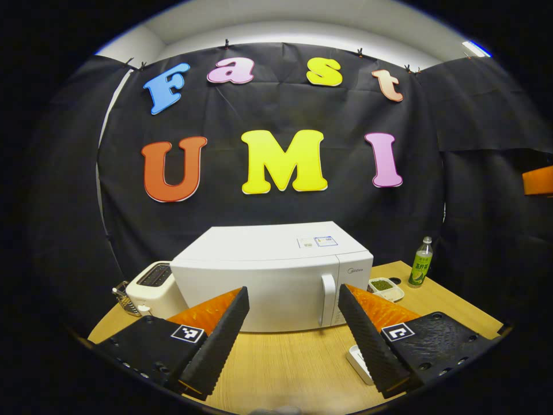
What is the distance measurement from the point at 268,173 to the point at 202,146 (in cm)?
29.1

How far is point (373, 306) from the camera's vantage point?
0.094 meters

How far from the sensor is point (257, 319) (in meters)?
0.320

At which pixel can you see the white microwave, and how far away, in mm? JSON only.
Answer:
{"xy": [269, 276], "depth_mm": 291}

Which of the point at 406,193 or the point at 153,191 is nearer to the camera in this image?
the point at 153,191

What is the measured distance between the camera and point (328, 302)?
0.945 ft

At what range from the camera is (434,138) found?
609 mm

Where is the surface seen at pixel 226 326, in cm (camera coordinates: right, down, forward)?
(-3.3, 8.2, 8.8)

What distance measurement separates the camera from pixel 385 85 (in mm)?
640

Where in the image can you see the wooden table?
[287, 369]

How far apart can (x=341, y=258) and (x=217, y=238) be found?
0.292 meters

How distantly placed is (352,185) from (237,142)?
509 mm

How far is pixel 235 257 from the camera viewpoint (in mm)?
320

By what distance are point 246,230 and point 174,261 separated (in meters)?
0.227

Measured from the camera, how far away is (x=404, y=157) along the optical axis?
69.4 centimetres

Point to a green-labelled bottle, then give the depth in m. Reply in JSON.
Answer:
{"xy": [420, 270], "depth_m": 0.396}

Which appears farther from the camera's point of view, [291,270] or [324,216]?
[324,216]

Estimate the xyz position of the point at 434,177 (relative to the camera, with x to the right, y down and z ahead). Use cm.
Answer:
(77.2, -17.8, 64.9)

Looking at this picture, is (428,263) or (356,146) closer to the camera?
(428,263)

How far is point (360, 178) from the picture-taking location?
0.714 m
